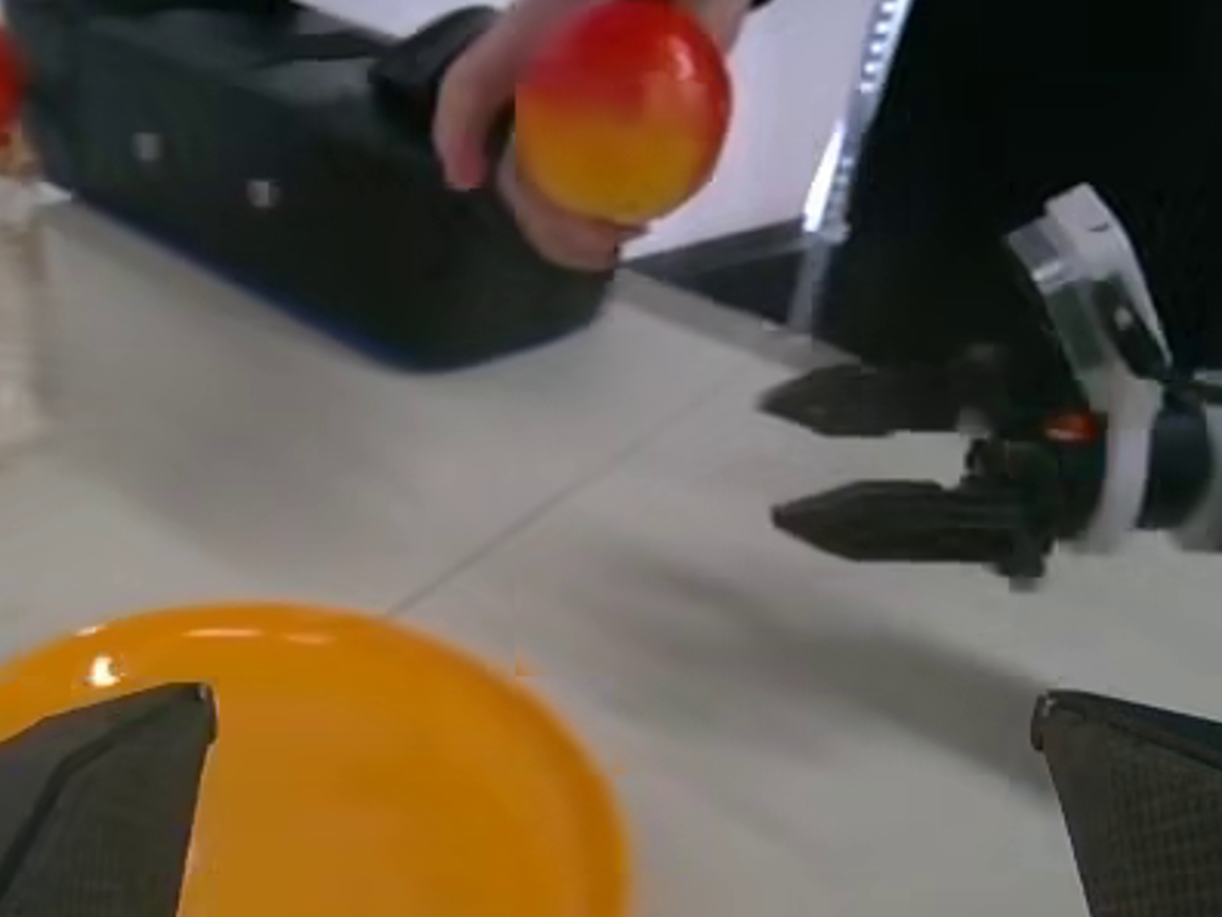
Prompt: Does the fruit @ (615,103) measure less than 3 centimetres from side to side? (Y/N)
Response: N

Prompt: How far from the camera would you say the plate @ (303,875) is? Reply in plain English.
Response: Measured from the camera, the plate @ (303,875) is 0.329 metres away.

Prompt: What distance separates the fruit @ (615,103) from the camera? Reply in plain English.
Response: The z-distance from the camera to the fruit @ (615,103) is 0.377 metres.

